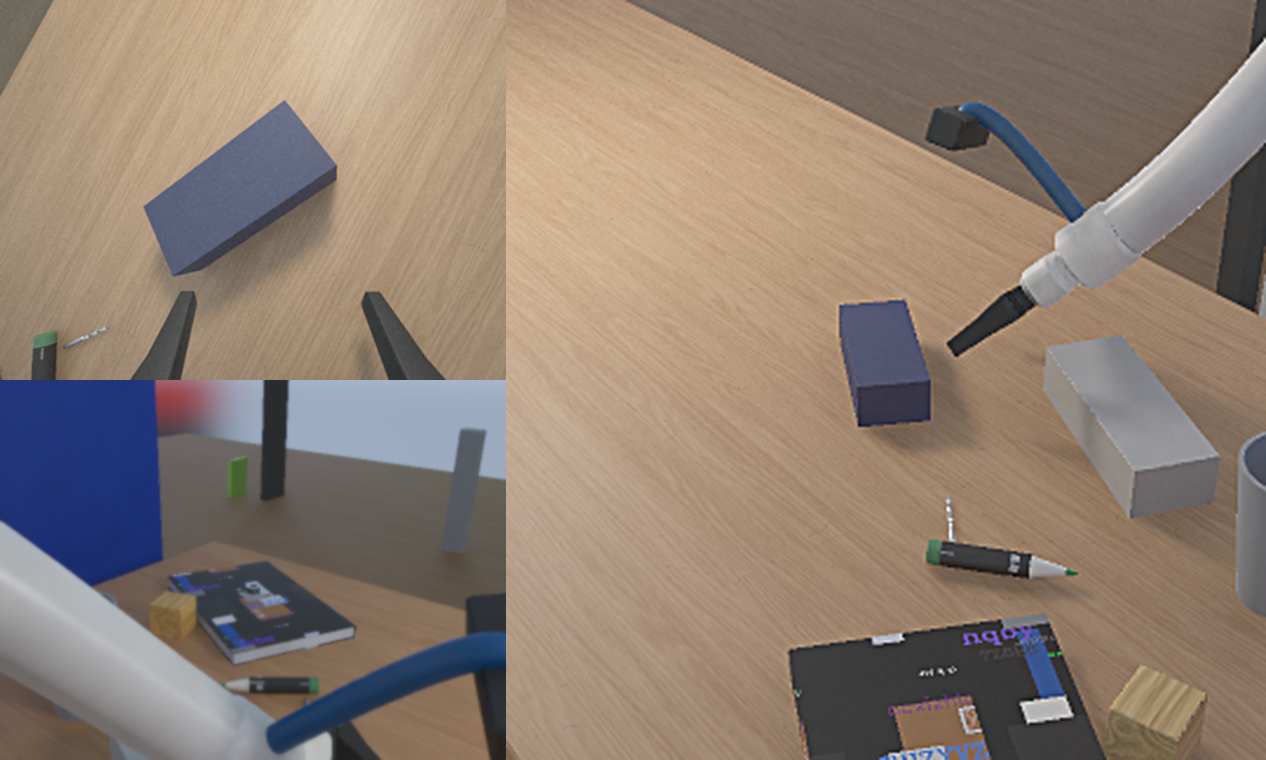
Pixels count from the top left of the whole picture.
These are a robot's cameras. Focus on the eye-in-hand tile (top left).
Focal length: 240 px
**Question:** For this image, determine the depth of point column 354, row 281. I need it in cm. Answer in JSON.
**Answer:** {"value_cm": 14.6}

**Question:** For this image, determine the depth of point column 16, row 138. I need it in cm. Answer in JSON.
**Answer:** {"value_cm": 28.2}

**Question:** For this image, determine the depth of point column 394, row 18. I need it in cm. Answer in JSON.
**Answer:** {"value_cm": 16.9}

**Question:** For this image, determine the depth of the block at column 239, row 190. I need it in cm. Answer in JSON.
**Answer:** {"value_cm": 14.4}

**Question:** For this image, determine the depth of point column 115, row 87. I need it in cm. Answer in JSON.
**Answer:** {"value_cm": 24.6}

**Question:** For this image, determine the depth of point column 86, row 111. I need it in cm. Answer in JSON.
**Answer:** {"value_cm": 25.3}

